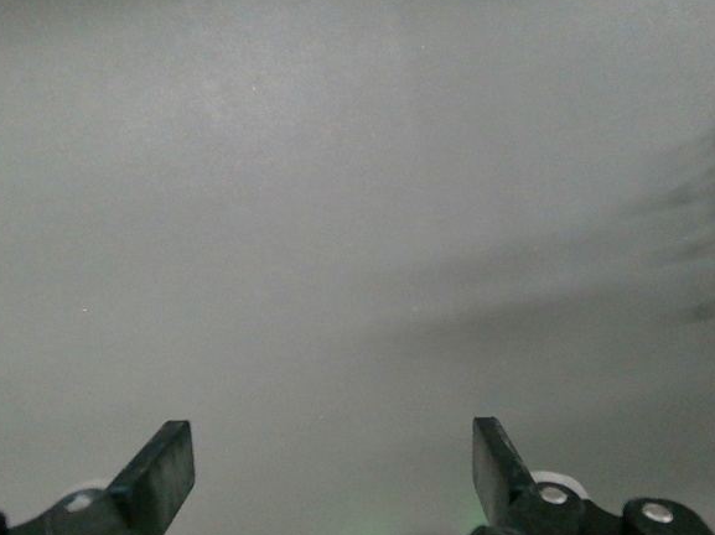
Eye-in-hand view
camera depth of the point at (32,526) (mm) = 106
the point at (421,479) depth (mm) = 634
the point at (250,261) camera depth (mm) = 570
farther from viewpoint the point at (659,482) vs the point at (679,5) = point at (659,482)
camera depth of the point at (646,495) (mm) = 633
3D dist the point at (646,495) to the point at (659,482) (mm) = 26
